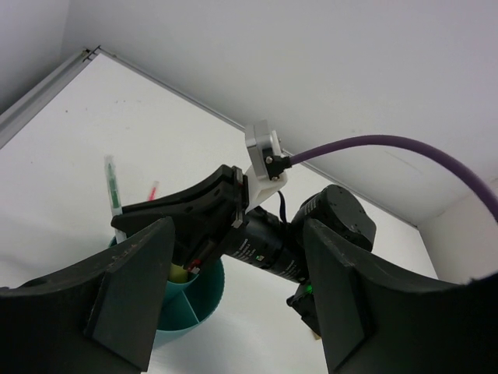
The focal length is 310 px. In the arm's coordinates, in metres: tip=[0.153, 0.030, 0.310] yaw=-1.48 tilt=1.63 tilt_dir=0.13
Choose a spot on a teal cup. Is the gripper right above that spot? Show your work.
Teal cup: at (179, 319)
Going straight down, the gripper lands at: (92, 369)
Error right in the picture ≈ 0.067 m
Error up in the picture ≈ 0.048 m
Picture right, in the arm's axes = (cos(yaw), sin(yaw)) = (cos(-1.48), sin(-1.48)) = (0.091, -0.996)
Picture up, in the arm's axes = (-sin(yaw), cos(yaw)) = (0.996, 0.091)
Move = error right × picture right + error up × picture up = 0.067 × (0.091, -0.996) + 0.048 × (0.996, 0.091) = (0.054, -0.062) m
New position = tip + move = (0.153, 0.030) + (0.054, -0.062) = (0.207, -0.032) m
Distance to move = √(0.054² + (-0.062)²) = 0.082 m
Lined up (within 0.02 m)? 0.082 ≥ 0.02, so no
